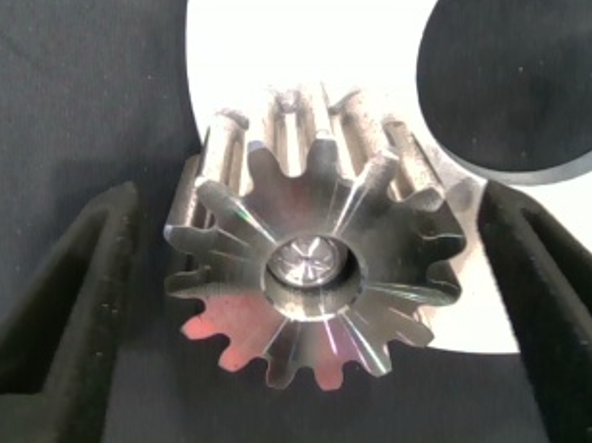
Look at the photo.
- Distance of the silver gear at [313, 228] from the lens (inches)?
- 4.0 in
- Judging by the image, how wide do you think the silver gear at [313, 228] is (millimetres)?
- 48 mm
